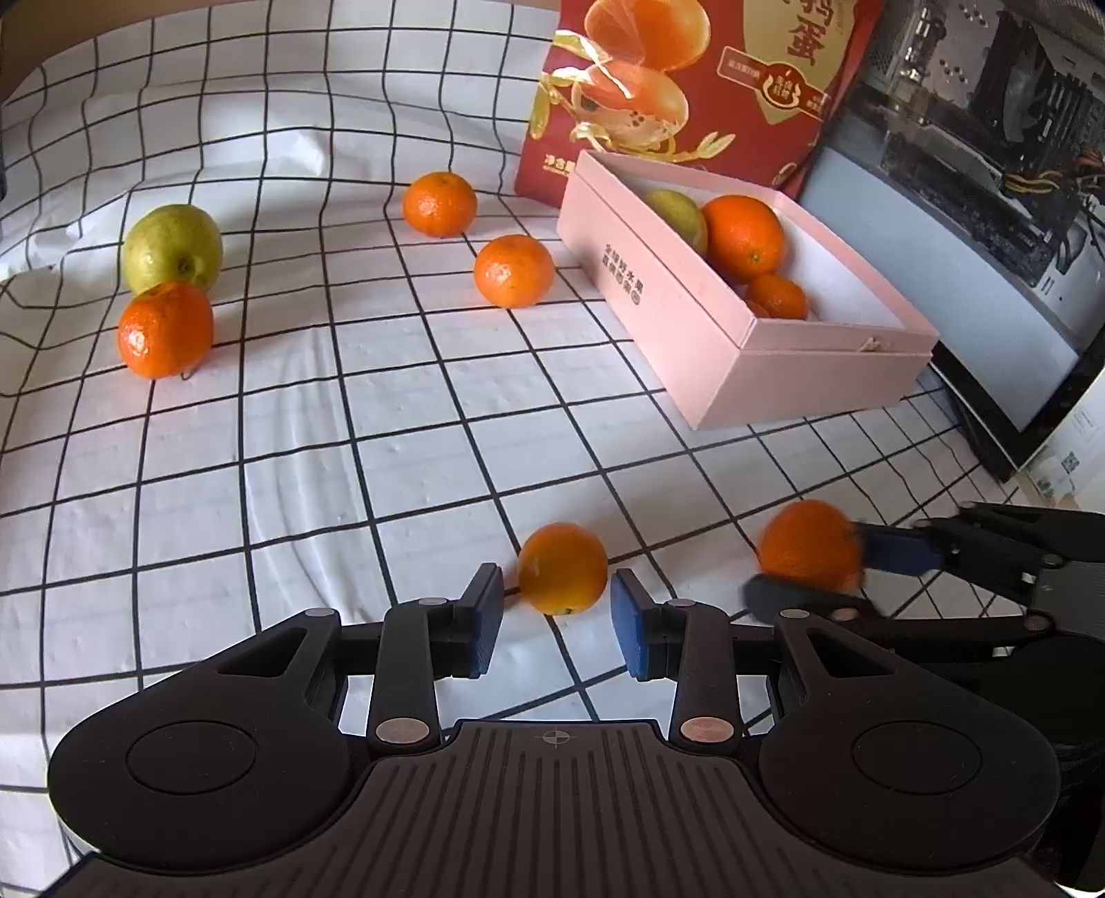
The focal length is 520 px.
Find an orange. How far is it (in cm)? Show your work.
Pixel: (564, 566)
Endpoints: (562, 522), (562, 615)
Apparent size = 615 - 522 = 93 px
True size ≈ 2.8 cm
Distance = focal length · true size / apparent size = 520 · 2.8 / 93 = 15.7 cm
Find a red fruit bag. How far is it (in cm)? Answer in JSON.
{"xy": [697, 83], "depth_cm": 29.2}
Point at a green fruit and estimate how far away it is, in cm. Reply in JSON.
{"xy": [171, 246], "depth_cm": 18.4}
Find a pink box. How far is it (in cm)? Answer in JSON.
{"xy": [697, 330], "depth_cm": 22.7}
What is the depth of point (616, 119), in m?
0.32
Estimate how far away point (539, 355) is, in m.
0.25
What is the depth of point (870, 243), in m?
0.37
